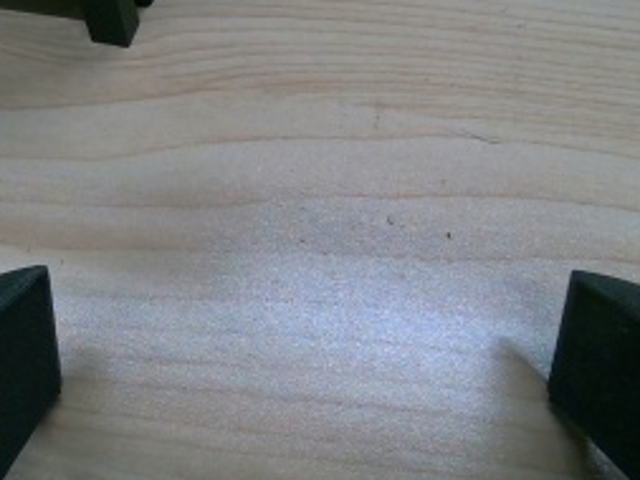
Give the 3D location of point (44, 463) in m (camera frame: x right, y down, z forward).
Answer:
(-0.065, 0.053, 0.122)

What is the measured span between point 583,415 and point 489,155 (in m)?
0.094

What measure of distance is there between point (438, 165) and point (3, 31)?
0.156 meters

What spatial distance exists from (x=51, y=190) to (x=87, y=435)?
7.3 centimetres

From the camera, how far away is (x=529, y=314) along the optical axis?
0.152 m

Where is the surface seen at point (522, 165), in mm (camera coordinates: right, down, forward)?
(60, -22, 174)

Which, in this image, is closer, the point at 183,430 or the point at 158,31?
the point at 183,430

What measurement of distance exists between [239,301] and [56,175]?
0.228 ft

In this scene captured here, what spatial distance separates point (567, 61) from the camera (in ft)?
0.639

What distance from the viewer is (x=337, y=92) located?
182 mm

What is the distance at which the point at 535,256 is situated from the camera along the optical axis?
6.29 inches

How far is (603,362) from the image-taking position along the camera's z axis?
0.094 metres

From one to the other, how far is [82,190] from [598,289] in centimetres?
13.3

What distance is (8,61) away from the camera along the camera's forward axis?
17.7 cm

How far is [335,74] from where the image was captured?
18.5 cm

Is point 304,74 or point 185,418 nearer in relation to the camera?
point 185,418

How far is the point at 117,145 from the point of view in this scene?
166 millimetres

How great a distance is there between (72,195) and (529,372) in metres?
0.135

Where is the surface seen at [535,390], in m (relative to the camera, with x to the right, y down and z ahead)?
(0.053, 0.037, 0.142)

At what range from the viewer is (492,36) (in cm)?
19.8

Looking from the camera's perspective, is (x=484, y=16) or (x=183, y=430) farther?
(x=484, y=16)
